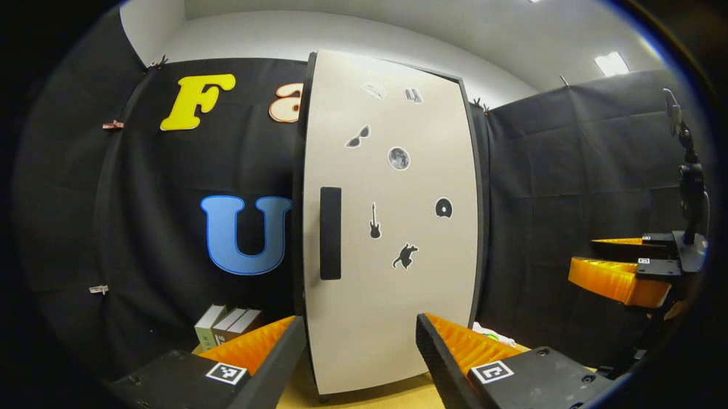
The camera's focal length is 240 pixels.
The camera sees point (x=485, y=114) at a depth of 129.9cm.
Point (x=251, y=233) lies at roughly 73.5cm from the camera.
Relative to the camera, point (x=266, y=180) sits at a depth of 76.8cm.
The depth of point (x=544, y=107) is 91.7cm.
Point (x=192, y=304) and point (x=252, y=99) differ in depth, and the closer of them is point (x=192, y=304).
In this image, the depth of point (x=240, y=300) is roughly 69.5cm.
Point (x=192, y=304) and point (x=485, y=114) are 193.3cm apart.
